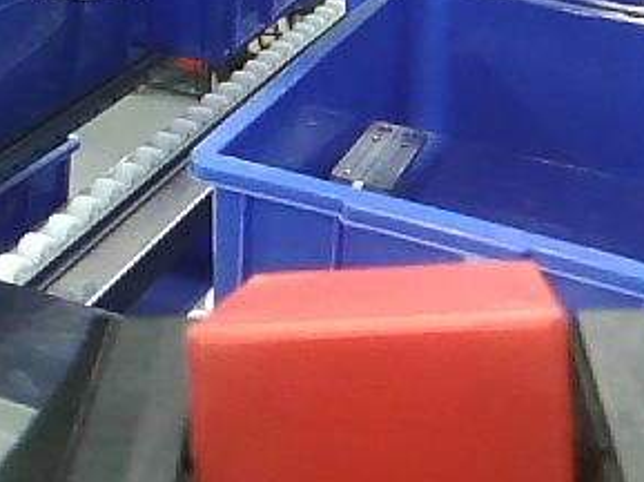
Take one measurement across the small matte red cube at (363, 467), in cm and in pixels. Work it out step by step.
True size ~ 3.0 cm
Edges: (196, 473), (579, 461)
Apparent size = sqrt((579 - 196)**2 + (473 - 461)**2) = 383 px
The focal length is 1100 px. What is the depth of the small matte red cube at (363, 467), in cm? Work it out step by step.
Depth = focal length * true size / apparent size = 1100 * 3.0 / 383 = 8.6 cm
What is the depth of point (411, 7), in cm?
114.2
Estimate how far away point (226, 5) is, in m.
1.27
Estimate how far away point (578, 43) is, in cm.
111.7
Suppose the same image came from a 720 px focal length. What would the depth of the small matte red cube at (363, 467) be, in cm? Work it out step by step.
Depth = focal length * true size / apparent size = 720 * 3.0 / 383 = 5.6 cm
